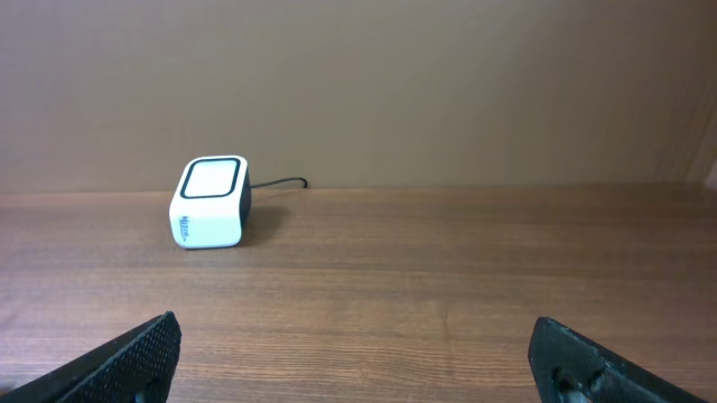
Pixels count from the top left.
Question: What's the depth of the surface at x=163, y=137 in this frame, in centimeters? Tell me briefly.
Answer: The estimated depth of the surface at x=163, y=137 from the camera is 61.5 centimeters.

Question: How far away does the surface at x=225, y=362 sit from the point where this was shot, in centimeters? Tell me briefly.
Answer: From the lens, the surface at x=225, y=362 is about 31.1 centimeters away.

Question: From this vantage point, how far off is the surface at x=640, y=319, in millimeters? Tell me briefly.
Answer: The range from the camera to the surface at x=640, y=319 is 338 millimeters.

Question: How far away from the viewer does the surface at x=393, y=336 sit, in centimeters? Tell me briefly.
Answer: From where the picture was taken, the surface at x=393, y=336 is about 33.0 centimeters away.

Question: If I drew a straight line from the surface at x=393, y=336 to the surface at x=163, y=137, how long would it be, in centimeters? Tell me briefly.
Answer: The surface at x=163, y=137 lies at a distance from the surface at x=393, y=336 of about 51.6 centimeters.

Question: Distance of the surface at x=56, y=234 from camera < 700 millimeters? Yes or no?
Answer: Yes

